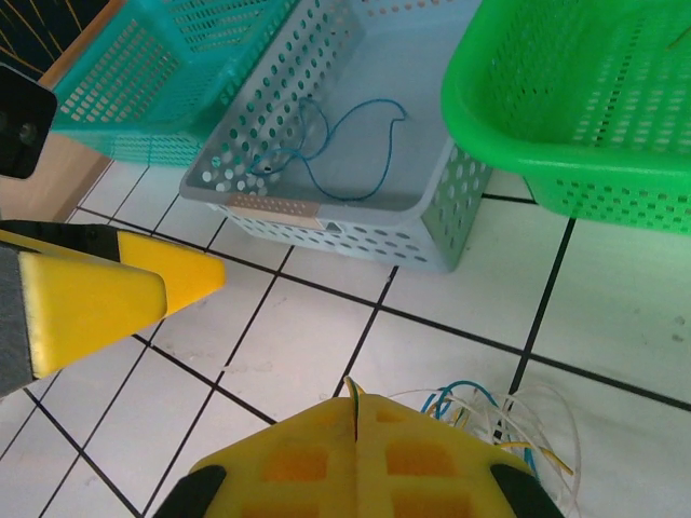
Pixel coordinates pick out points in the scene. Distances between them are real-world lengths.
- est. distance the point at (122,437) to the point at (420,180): 0.314 meters.
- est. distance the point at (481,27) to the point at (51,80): 0.624 meters.
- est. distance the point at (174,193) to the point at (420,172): 0.298 meters.
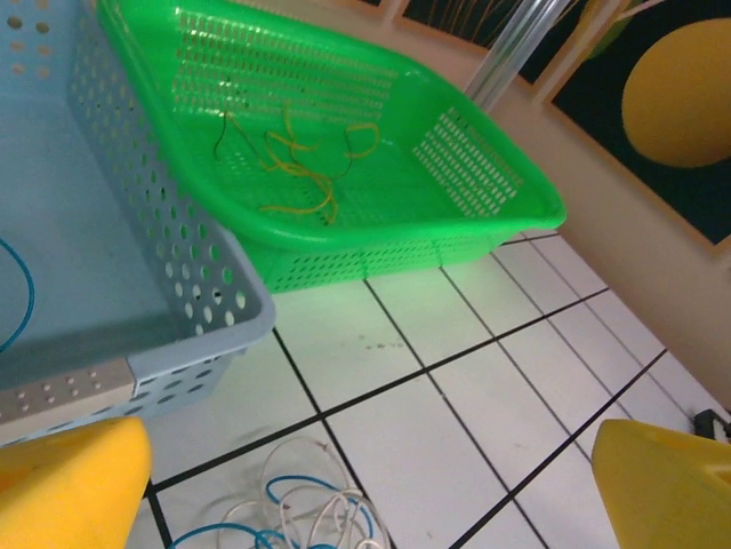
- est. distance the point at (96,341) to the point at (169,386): 0.067 meters.
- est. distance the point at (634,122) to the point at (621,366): 0.354 meters.
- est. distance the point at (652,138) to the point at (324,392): 0.590 meters.
